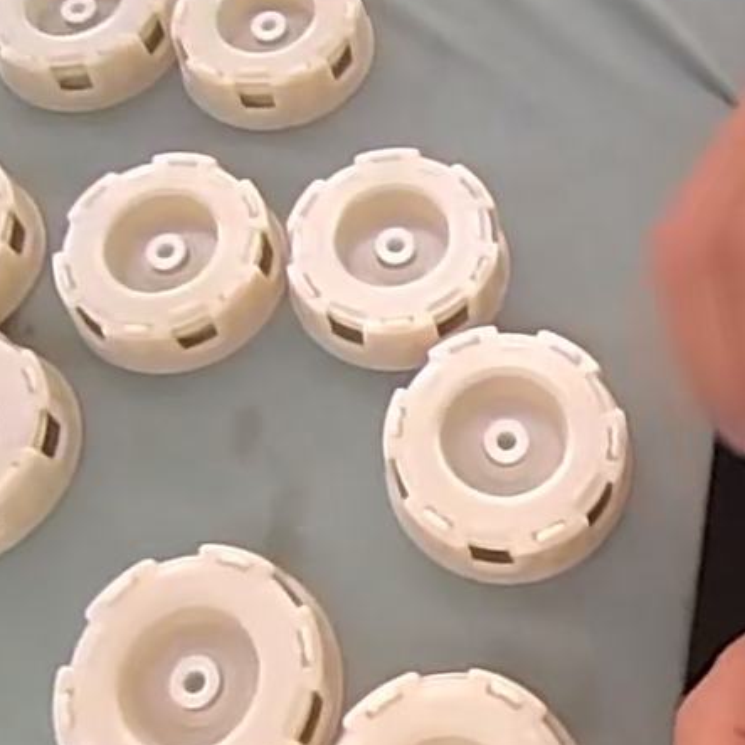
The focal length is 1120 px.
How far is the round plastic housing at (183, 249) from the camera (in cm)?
32.2
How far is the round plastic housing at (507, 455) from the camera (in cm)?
29.0
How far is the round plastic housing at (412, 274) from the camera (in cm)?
32.1
